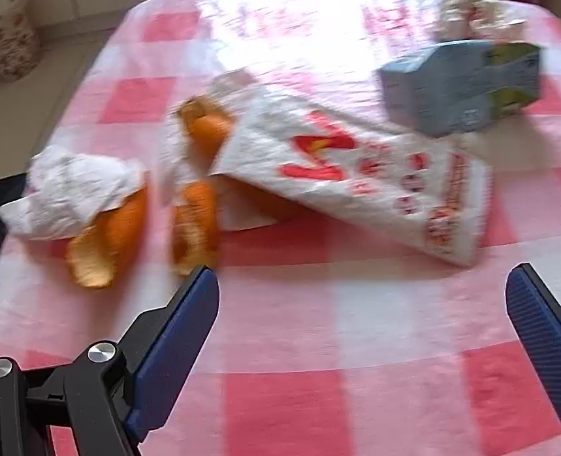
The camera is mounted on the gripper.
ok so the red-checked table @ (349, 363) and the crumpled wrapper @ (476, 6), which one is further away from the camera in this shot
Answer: the crumpled wrapper
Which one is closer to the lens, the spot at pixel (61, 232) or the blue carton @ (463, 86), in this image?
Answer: the spot at pixel (61, 232)
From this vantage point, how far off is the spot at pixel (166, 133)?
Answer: 266 millimeters
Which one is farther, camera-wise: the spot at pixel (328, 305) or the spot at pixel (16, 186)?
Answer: the spot at pixel (16, 186)
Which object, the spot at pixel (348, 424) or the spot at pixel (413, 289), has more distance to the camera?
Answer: the spot at pixel (413, 289)
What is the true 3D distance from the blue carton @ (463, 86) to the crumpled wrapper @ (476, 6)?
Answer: 146 millimeters
